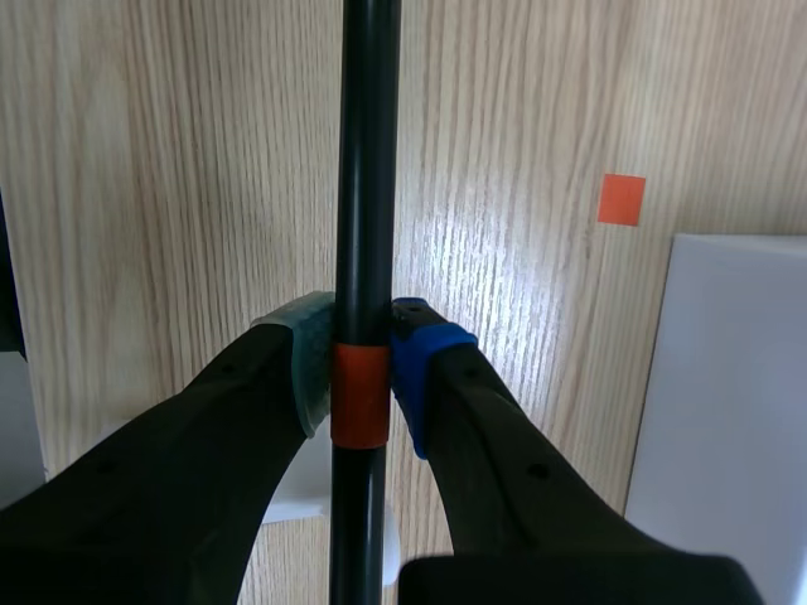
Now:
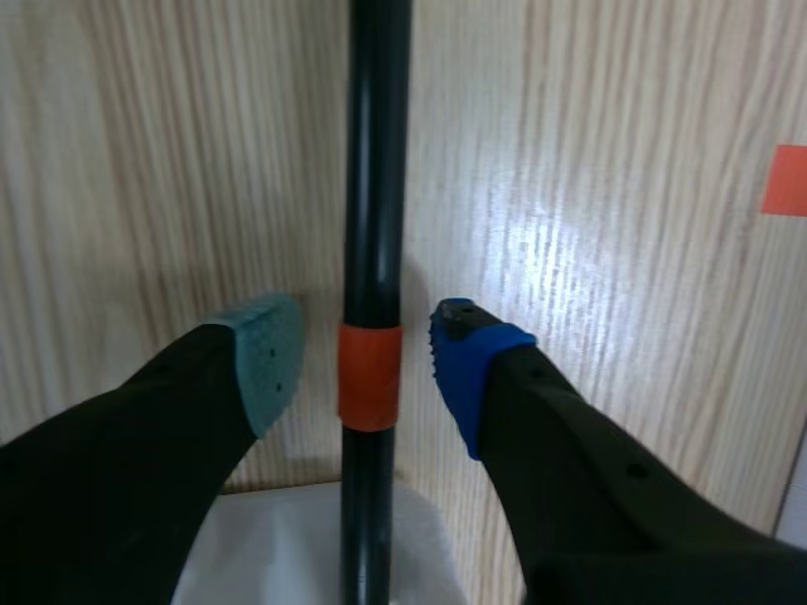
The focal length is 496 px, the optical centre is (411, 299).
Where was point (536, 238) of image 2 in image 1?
[435, 233]
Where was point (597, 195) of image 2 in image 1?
[478, 203]
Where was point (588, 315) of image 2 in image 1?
[476, 291]
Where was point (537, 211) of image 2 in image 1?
[435, 212]
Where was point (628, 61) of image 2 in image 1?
[496, 112]
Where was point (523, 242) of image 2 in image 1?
[426, 235]
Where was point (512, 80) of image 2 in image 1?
[415, 121]
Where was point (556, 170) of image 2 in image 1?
[448, 184]
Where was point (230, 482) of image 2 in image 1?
hidden
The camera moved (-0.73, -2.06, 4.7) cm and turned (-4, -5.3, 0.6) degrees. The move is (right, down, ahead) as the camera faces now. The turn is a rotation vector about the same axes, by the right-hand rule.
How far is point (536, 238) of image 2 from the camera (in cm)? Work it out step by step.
Match in image 1: (435, 233)
Lens distortion: small
With the camera's turn undone = (435, 233) rotated by (4, 5.3, -0.6) degrees = (481, 196)
Shift in x = 481 − 536 = -55 px
Pixels from centre = 481 − 411 = 70 px
Depth = (focal length × move right − pixels from centre × move ahead) ÷ shift = (496 × (-0.73) − 70 × 4.7) ÷ (-55) = (-362.08 − 329) ÷ (-55) = -691.08 ÷ (-55) = 12.6 cm
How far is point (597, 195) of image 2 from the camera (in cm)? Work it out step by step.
Match in image 1: (478, 203)
Lens distortion: small
With the camera's turn undone = (478, 203) rotated by (4, 5.3, -0.6) degrees = (526, 164)
Shift in x = 526 − 597 = -71 px
Pixels from centre = 526 − 411 = 115 px
Depth = (focal length × move right − pixels from centre × move ahead) ÷ shift = (496 × (-0.73) − 115 × 4.7) ÷ (-71) = (-362.08 − 540.5) ÷ (-71) = -902.58 ÷ (-71) = 12.7 cm
